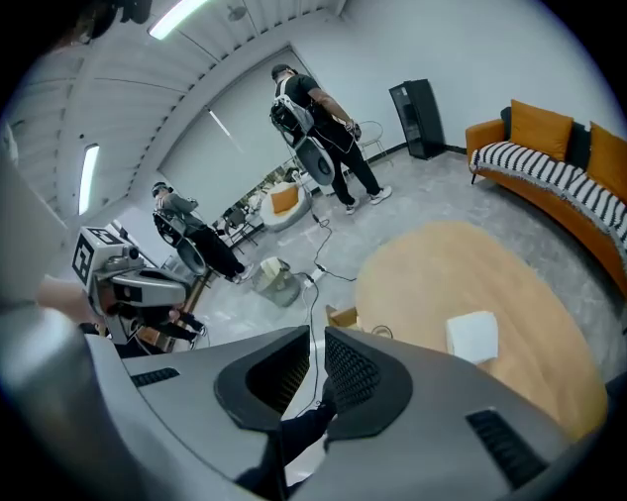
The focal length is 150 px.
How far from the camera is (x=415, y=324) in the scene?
0.301m

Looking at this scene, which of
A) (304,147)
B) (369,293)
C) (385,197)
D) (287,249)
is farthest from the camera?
(287,249)

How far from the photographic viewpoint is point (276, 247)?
204.9cm

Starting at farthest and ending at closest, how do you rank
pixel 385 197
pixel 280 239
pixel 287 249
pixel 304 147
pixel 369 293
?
pixel 280 239 > pixel 287 249 > pixel 385 197 > pixel 304 147 > pixel 369 293

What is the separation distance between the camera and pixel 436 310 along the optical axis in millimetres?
291

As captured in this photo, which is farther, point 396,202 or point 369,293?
point 396,202

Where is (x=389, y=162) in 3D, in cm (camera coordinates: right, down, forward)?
(121.1, -140.0, 204.0)

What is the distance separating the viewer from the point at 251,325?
4.163 ft

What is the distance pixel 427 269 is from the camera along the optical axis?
37.0 centimetres

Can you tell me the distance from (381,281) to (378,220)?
1.029 m

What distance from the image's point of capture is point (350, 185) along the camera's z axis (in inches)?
84.96

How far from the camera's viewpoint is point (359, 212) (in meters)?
1.558

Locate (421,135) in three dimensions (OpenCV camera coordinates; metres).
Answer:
(1.361, -1.466, 1.370)

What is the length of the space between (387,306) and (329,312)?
22.5cm

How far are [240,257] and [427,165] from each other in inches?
127.13

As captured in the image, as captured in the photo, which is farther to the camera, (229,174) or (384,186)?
(229,174)

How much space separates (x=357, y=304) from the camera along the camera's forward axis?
42.7cm

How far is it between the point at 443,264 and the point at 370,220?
1.080 metres

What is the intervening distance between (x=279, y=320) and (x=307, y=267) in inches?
20.77

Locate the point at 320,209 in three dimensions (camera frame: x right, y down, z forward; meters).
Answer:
(0.100, -0.595, 2.120)

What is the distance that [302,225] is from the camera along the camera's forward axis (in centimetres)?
207.0

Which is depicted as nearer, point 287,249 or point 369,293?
point 369,293

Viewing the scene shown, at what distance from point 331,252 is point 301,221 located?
1.018m
